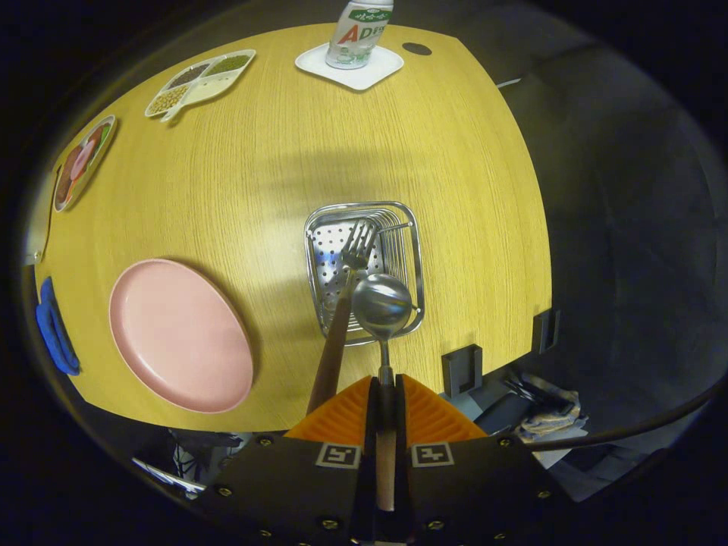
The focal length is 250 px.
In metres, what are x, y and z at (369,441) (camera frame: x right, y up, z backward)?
(0.000, -0.073, -0.073)

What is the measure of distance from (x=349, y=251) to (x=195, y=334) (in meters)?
0.203

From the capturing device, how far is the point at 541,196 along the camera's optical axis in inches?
12.17

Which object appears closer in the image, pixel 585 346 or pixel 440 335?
pixel 440 335

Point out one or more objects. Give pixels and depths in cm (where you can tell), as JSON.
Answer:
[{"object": "fork", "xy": [352, 265]}, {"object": "plate", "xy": [180, 334], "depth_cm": 21.6}, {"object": "bottle", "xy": [359, 30]}, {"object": "wire cutlery holder", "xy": [412, 250]}, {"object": "table", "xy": [368, 136], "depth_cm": 25.3}, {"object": "coaster", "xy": [384, 68]}]

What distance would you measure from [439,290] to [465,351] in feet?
0.341

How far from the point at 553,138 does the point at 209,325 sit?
60.2 centimetres

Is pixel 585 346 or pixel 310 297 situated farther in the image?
pixel 585 346

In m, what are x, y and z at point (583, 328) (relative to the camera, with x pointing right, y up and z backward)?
(0.561, -0.160, -0.439)

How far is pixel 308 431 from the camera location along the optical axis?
0.261ft

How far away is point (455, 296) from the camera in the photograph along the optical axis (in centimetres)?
29.0

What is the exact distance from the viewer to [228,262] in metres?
0.234

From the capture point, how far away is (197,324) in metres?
0.220

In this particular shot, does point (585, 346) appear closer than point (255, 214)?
No

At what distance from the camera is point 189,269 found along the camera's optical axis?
0.665 ft

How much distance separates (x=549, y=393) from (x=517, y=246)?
2.871 ft

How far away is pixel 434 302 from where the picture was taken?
11.19 inches

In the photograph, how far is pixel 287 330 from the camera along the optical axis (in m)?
0.252
